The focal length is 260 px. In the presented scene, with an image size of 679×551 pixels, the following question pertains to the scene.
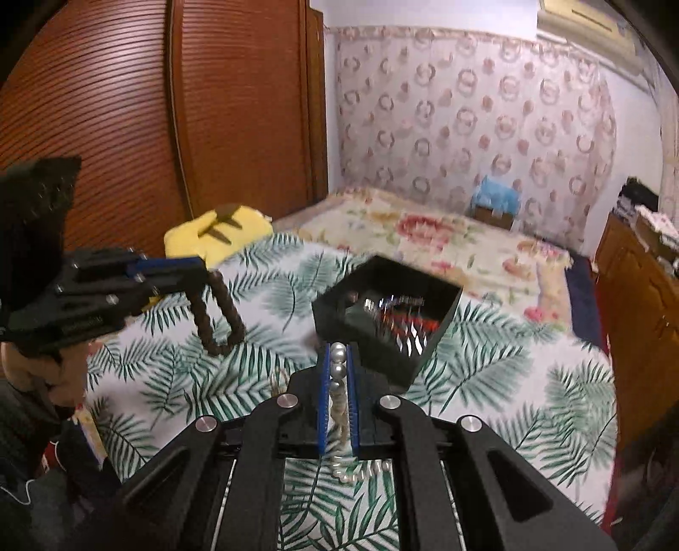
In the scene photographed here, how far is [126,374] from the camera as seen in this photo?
25.2 cm

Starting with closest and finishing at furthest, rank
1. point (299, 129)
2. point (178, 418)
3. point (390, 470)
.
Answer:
point (390, 470)
point (178, 418)
point (299, 129)

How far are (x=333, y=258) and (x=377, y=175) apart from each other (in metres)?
1.938

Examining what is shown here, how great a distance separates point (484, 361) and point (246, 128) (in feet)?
3.676

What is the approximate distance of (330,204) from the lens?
1.303 m

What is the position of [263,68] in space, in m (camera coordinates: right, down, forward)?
(-0.324, -0.949, 0.805)

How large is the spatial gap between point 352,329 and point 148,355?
0.283m

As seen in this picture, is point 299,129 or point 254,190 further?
point 299,129

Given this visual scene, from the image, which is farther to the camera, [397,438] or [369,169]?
[369,169]

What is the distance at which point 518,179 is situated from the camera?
148.6cm

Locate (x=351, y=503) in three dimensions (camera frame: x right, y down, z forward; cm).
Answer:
(1.1, 18.0, 16.0)

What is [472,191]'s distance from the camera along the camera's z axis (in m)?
1.752

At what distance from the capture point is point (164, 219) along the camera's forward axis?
30.67 inches

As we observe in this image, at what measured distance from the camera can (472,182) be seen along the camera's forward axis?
5.633ft

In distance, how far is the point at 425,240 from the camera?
3.516ft

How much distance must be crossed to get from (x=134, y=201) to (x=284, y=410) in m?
0.937

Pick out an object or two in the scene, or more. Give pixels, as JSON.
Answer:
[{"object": "white pearl necklace", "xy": [338, 374]}]

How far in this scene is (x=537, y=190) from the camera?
1424mm
